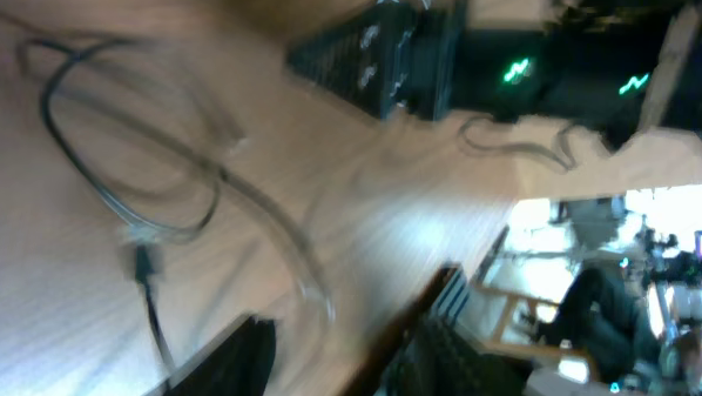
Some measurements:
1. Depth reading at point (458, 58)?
222mm
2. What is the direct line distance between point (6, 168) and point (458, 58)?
276mm
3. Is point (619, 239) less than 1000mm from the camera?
nope
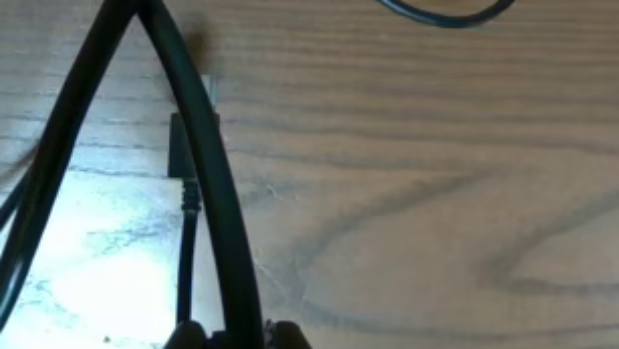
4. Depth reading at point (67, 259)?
234mm
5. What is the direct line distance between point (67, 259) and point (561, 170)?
205mm
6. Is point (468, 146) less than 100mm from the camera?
nope
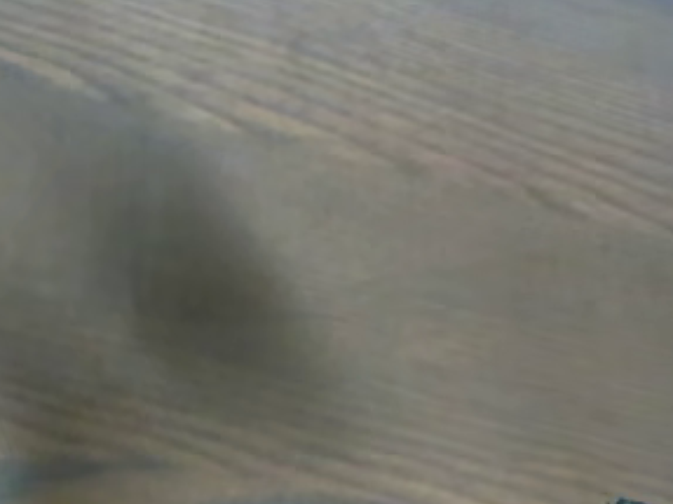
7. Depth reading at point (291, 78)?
440mm
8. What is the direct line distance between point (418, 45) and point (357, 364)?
215mm
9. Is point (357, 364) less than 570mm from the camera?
yep
